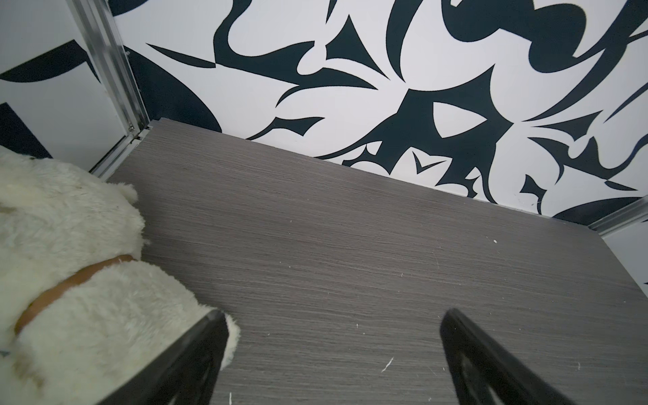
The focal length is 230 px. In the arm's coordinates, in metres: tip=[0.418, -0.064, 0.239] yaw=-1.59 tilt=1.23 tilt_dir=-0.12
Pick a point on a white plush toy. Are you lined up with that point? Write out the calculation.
White plush toy: pixel (79, 348)
Going straight down, the gripper lands at: (274, 382)
Gap right in the image ≈ -0.144 m
Gap up in the image ≈ 0.006 m
Image right, in the arm's axes = (cos(yaw), sin(yaw)) = (cos(-1.59), sin(-1.59)) = (-0.019, -1.000)
Image up, in the arm's axes = (-sin(yaw), cos(yaw)) = (1.000, -0.019)
Move = gap right × image right + gap up × image up = -0.144 × (-0.019, -1.000) + 0.006 × (1.000, -0.019) = (0.009, 0.144) m
Goal = tip + move = (0.418, -0.064) + (0.009, 0.144) = (0.427, 0.080) m
Length of the move = √(0.009² + 0.144²) = 0.144 m
Lined up (within 0.02 m)? 0.144 ≥ 0.02, so no
